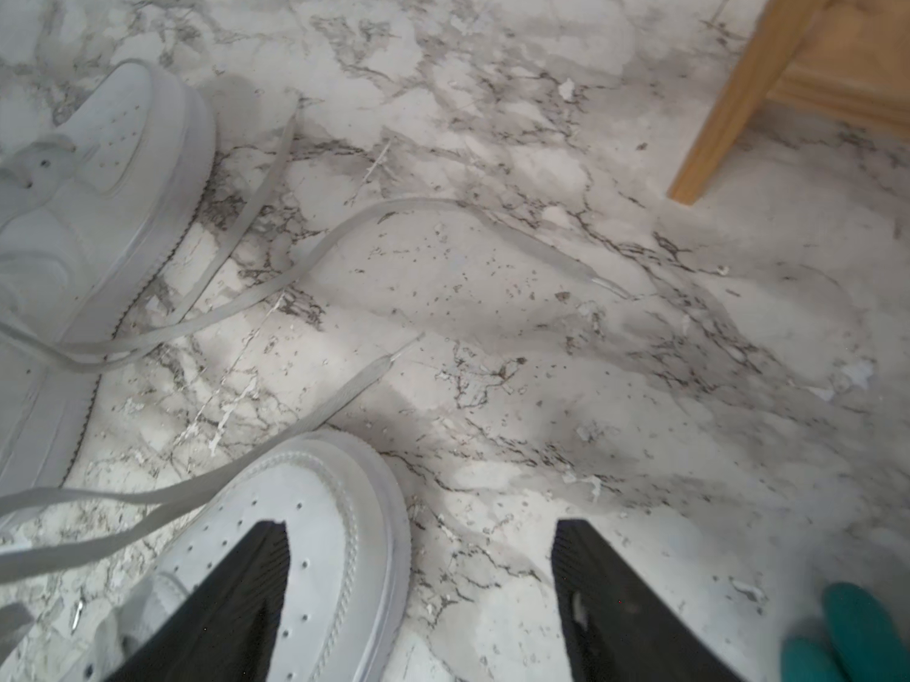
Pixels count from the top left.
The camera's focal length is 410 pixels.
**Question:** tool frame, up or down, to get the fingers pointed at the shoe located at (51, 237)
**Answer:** up

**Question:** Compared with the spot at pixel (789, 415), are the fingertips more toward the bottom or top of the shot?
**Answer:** bottom

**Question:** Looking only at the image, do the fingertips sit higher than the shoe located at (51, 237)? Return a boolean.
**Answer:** false

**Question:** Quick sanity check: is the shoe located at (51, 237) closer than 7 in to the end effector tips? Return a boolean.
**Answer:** false

